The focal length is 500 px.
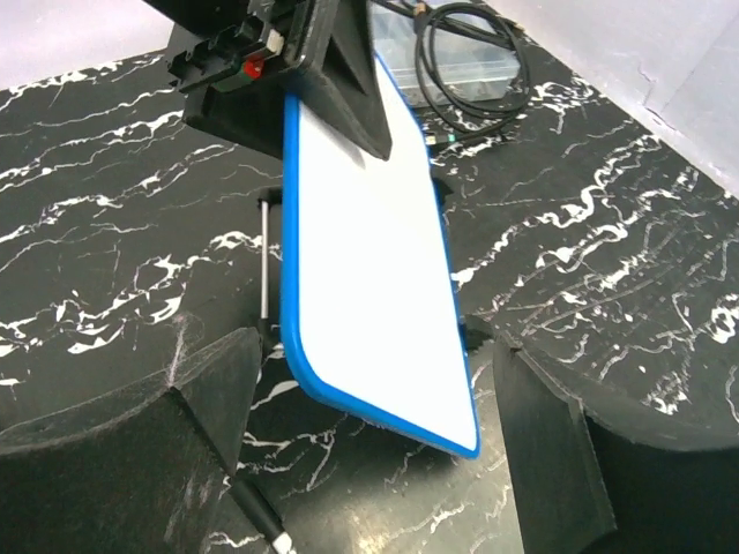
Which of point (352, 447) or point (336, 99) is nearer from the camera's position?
point (336, 99)

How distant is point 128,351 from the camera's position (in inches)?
13.77

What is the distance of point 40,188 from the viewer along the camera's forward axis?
1.352 ft

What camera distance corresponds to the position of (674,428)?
0.233 ft

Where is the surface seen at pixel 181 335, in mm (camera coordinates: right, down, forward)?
(-132, 41, 361)

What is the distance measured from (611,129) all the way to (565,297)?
10.48 inches

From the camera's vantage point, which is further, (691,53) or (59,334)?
(691,53)

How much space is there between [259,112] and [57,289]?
0.207m

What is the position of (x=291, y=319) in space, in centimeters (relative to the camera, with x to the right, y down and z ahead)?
(-2.4, 1.3, 16.0)

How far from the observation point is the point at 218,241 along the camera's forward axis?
408mm

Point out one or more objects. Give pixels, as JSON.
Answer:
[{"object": "whiteboard", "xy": [371, 266]}]

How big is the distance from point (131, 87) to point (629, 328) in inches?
20.12

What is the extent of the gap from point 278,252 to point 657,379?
328 millimetres

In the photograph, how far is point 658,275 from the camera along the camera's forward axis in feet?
1.507

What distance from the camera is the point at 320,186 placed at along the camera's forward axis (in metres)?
0.207

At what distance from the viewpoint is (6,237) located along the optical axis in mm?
384

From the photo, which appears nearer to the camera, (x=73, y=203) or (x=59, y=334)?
(x=59, y=334)

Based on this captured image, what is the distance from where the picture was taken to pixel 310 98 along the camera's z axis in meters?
0.217
